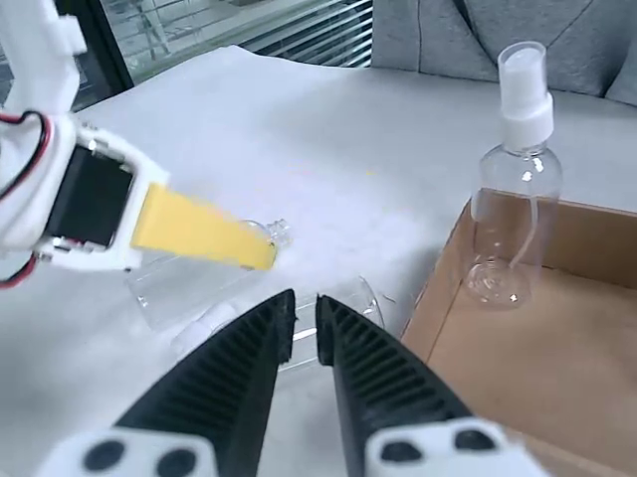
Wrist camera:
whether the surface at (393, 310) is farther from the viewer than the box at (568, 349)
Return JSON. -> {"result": true}
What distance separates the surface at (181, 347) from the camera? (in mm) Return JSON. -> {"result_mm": 276}
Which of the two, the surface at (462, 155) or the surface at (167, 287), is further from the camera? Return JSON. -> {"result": "surface at (462, 155)"}
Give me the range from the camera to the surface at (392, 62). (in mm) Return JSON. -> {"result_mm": 507}
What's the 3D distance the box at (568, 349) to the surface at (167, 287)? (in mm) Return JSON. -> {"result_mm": 255}
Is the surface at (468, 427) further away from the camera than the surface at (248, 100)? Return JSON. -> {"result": false}
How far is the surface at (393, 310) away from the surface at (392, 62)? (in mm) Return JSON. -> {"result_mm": 335}
